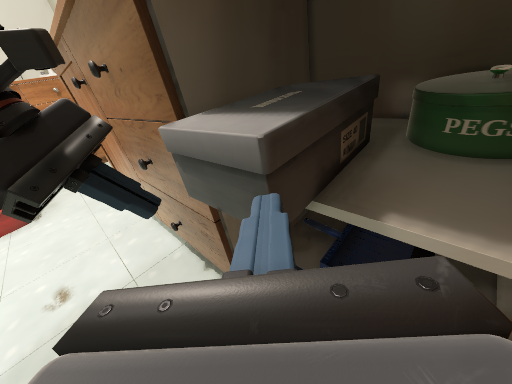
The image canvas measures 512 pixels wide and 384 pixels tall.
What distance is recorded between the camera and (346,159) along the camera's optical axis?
0.338 meters

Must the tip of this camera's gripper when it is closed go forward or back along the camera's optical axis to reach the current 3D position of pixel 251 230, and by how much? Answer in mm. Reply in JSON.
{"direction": "back", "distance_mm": 43}

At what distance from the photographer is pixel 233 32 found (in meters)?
0.388

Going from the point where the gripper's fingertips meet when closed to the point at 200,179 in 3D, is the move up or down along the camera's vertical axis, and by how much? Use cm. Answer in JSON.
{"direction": "up", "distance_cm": 2.8}

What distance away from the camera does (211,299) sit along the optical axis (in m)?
0.060

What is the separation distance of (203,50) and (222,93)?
2.94 inches

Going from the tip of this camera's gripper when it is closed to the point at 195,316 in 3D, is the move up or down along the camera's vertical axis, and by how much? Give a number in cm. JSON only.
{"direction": "down", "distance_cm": 2.4}

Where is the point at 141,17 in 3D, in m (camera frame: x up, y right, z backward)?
(0.248, -0.163, -0.292)

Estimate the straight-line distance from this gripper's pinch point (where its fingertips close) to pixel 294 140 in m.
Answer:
0.084

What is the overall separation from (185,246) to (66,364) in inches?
35.36

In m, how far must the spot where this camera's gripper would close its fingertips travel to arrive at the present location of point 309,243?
0.562

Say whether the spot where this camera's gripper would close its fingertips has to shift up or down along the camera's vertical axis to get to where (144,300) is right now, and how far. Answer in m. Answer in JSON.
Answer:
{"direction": "down", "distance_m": 0.024}

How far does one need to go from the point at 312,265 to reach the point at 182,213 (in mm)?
422

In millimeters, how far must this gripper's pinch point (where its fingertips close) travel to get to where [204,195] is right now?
179

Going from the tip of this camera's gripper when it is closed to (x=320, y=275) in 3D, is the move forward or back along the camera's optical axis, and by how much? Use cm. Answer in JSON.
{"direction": "back", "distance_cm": 9.3}

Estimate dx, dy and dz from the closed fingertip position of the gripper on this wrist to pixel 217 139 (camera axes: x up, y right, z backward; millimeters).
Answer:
(63, -48, -55)

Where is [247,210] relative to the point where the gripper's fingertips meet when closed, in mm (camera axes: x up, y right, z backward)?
(-12, -20, -94)

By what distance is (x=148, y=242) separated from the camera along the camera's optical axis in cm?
95.8

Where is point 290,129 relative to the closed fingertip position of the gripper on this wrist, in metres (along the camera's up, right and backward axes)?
(0.069, 0.023, -0.041)

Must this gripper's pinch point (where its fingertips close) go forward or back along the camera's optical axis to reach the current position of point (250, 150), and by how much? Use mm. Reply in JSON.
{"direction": "forward", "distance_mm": 30}
